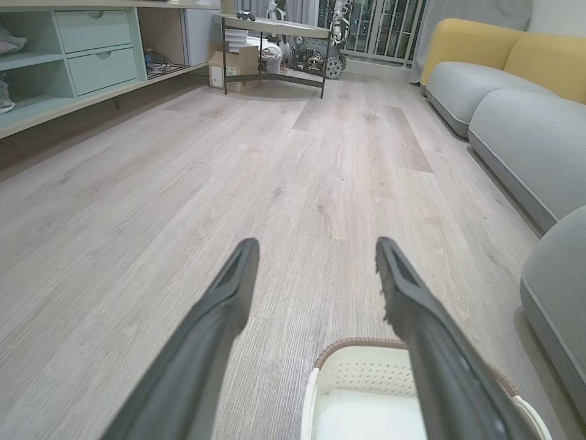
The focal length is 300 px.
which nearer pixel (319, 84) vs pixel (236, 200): pixel (236, 200)
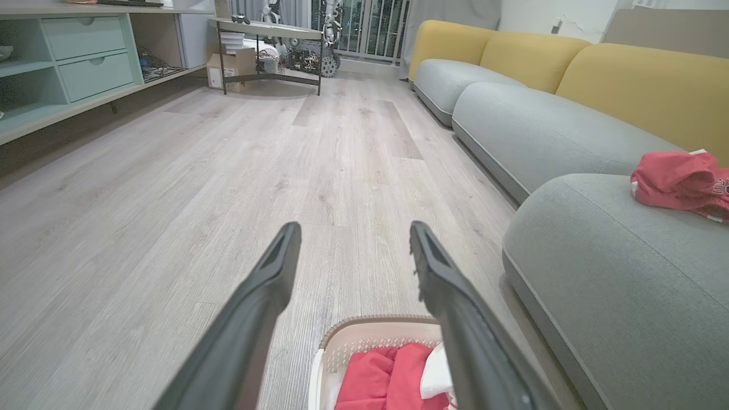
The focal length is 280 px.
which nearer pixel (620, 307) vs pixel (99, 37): pixel (620, 307)
